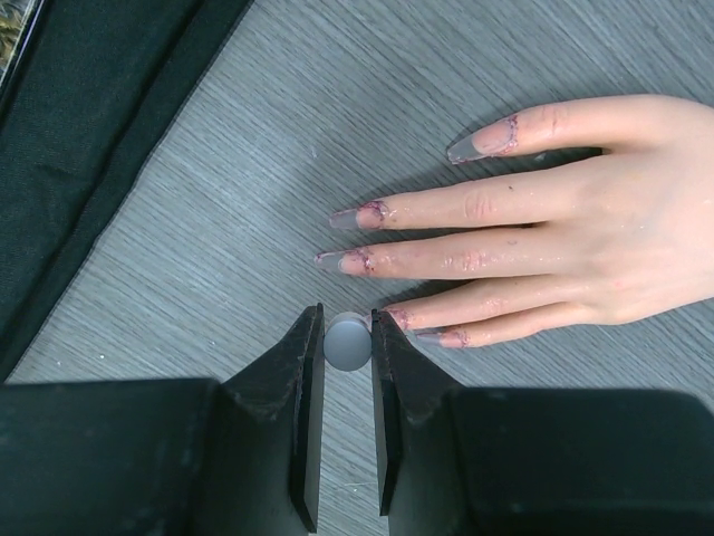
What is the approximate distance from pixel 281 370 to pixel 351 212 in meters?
0.09

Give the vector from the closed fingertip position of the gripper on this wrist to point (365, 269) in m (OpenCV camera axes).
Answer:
(0.005, -0.017, 0.024)

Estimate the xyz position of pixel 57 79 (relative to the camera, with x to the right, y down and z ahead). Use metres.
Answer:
(-0.103, -0.064, 0.148)

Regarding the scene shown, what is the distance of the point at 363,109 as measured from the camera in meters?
0.17

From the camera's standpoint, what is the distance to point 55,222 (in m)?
0.16

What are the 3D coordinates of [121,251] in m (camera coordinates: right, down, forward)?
(-0.096, -0.006, 0.176)

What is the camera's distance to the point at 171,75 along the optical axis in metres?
0.15

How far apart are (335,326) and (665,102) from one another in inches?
5.42

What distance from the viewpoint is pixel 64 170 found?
6.15 inches

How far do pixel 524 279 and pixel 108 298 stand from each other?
0.17m

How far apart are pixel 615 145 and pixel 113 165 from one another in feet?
0.60

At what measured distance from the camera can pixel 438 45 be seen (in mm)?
163

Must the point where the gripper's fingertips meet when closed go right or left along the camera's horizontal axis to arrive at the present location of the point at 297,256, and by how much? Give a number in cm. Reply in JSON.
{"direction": "left", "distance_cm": 2.3}

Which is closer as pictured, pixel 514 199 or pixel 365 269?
pixel 514 199

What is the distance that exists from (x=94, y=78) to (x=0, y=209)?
0.06 meters

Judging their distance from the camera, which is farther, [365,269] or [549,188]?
[365,269]

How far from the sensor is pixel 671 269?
0.15 metres

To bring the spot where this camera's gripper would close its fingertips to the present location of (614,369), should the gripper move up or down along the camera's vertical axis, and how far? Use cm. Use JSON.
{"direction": "down", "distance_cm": 3.1}

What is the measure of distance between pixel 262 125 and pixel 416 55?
64 millimetres

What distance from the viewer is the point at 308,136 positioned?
0.17 m

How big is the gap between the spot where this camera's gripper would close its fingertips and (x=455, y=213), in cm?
5.4

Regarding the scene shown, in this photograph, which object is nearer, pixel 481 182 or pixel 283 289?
pixel 481 182

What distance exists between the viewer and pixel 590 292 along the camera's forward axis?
0.532 feet

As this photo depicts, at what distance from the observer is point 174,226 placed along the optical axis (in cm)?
17.5

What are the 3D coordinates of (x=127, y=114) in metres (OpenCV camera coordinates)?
(-0.082, -0.054, 0.153)
